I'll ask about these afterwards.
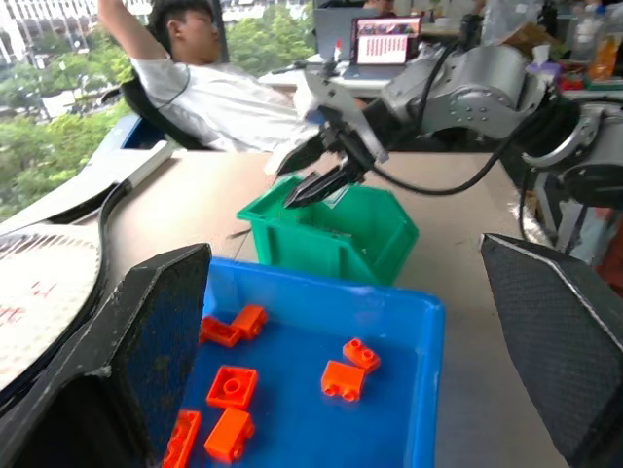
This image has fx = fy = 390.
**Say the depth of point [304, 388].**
303 millimetres

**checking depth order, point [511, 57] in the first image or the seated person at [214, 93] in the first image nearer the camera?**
point [511, 57] in the first image

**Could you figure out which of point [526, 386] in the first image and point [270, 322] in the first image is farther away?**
point [270, 322] in the first image

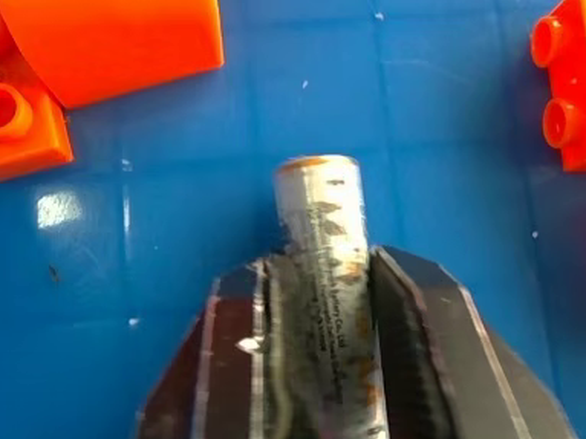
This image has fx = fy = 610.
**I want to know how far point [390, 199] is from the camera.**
115 millimetres

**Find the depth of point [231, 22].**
116 millimetres

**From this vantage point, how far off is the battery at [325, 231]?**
95 millimetres

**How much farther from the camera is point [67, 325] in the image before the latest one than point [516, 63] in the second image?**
244 millimetres

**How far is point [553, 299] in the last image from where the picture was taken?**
113 millimetres

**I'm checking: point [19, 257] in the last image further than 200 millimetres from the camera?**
no

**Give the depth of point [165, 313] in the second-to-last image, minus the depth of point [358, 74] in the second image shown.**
-45 millimetres

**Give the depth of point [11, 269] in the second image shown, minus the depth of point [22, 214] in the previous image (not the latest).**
-453 millimetres

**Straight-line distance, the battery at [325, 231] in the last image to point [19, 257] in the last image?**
56 millimetres

